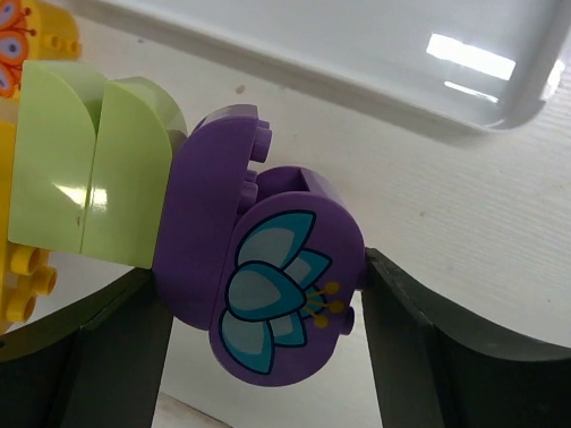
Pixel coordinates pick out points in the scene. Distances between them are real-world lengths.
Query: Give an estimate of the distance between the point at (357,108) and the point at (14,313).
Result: 0.185 m
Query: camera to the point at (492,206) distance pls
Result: 0.235 m
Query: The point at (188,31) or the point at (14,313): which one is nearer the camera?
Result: The point at (14,313)
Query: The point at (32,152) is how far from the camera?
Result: 0.109 m
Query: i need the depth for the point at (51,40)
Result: 0.250 m
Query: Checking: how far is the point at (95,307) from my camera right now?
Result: 0.097 m
